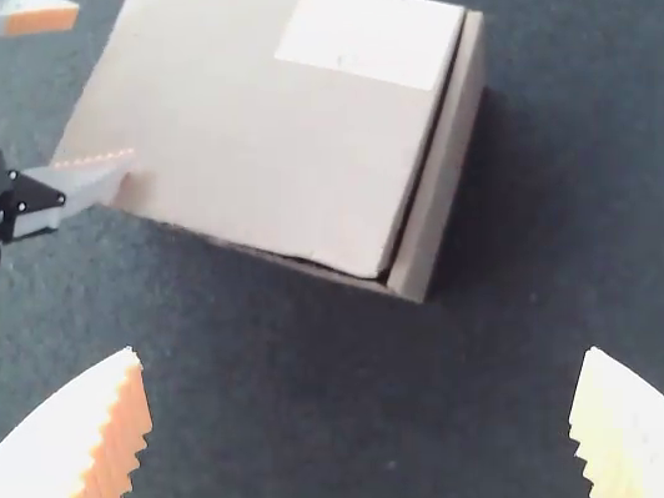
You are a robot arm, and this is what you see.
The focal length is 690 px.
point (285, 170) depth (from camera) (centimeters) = 27.8
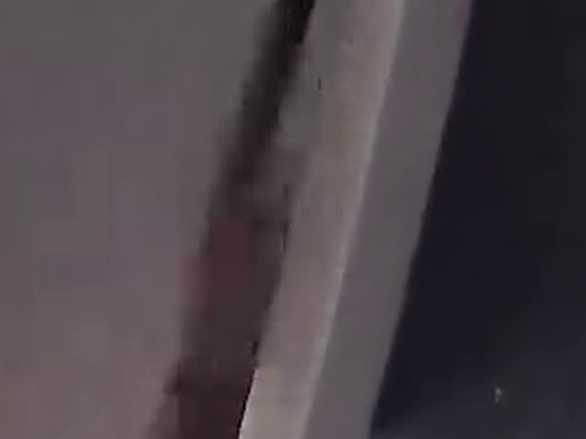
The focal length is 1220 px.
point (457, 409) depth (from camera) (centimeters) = 20.0
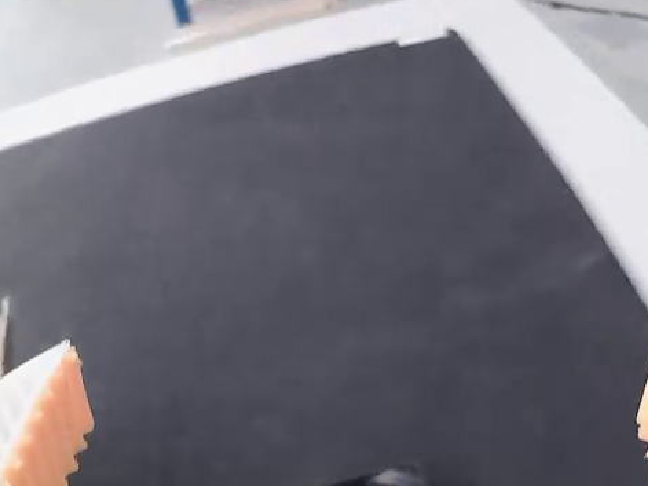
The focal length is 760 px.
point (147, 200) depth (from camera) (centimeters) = 75.9
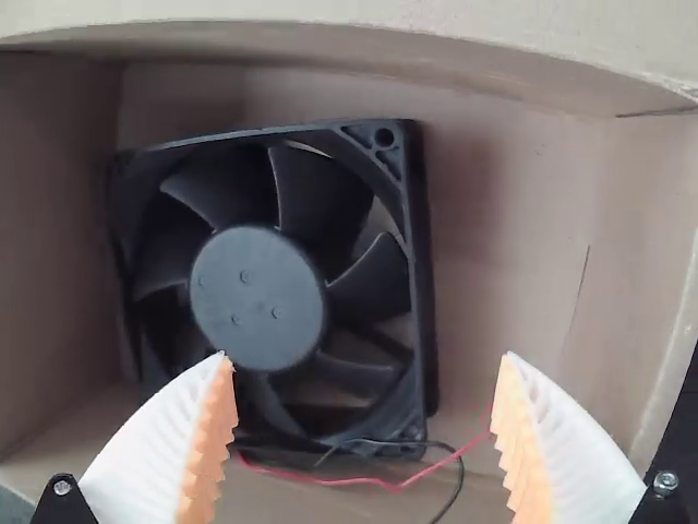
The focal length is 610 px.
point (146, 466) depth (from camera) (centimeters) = 9.6
